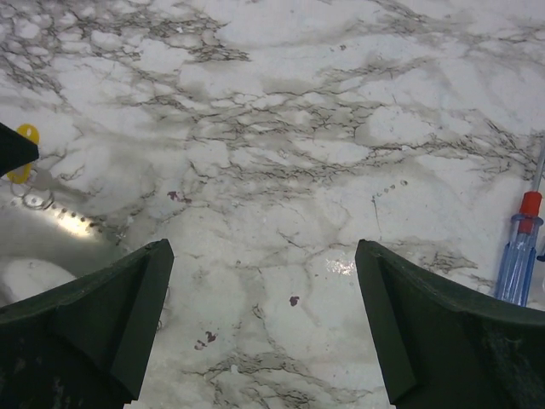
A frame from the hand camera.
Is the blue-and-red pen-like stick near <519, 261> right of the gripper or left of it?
right
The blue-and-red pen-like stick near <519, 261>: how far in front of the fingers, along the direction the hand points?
about 6.8 cm
